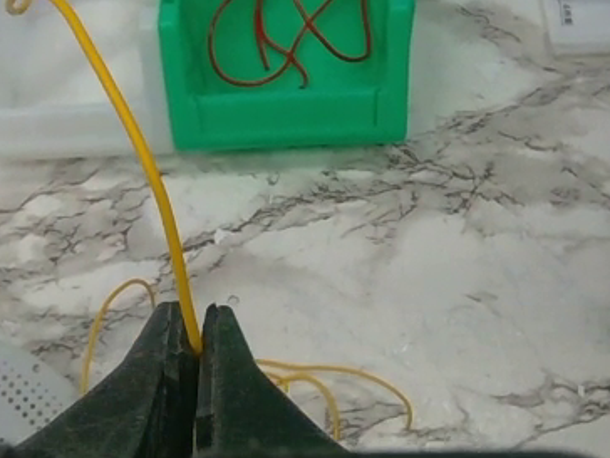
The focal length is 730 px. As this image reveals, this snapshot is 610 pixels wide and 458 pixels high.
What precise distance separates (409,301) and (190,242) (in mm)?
119

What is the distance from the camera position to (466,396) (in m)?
0.350

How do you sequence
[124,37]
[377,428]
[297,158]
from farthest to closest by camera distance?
[124,37], [297,158], [377,428]

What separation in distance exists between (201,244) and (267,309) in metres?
0.052

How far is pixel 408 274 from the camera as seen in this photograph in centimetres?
37.6

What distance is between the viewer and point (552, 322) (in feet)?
1.188

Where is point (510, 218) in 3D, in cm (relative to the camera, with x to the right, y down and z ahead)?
(10.4, -0.5, 38.5)

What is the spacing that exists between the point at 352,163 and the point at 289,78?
2.58 inches

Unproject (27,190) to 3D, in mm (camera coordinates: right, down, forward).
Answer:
(-161, -22, 408)

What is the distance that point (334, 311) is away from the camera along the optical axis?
0.370m

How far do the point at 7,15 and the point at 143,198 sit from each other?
14.4 centimetres

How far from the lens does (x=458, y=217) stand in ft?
1.269

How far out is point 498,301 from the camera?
36.8 centimetres

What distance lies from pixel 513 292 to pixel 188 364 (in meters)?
0.288

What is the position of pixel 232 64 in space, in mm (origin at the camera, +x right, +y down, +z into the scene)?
(-44, -97, 427)

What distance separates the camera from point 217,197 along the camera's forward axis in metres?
0.399

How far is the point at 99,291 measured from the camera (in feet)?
1.248

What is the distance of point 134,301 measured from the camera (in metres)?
0.377

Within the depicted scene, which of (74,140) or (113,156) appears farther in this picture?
(113,156)

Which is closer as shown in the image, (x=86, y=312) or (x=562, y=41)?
(x=86, y=312)

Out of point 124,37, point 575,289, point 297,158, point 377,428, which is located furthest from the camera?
point 124,37

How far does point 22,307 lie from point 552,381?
0.883ft
